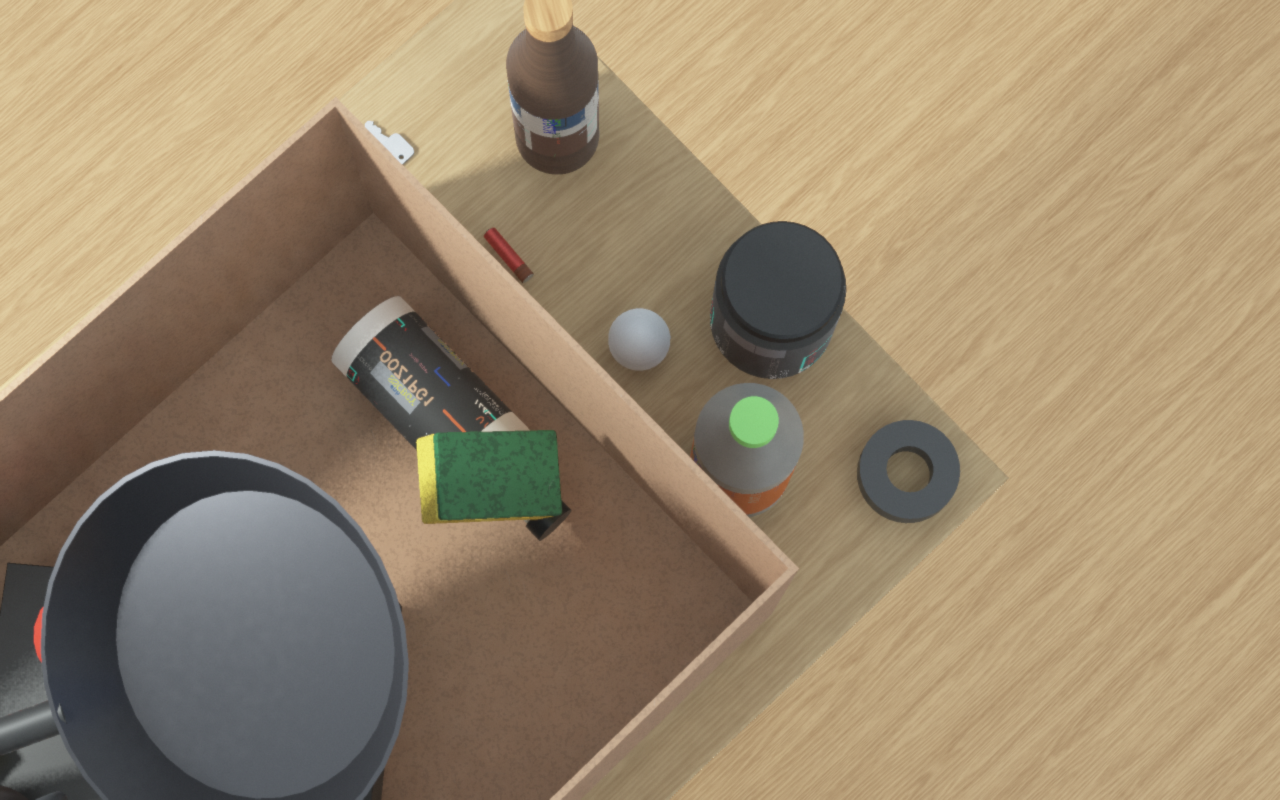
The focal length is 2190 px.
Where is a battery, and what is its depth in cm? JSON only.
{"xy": [508, 255], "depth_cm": 153.0}
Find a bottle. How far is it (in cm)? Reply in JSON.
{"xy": [553, 89], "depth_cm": 140.4}
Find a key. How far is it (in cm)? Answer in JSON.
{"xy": [392, 143], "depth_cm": 155.3}
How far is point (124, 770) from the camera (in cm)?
132.1
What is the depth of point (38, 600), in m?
1.424
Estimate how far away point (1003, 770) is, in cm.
236.3
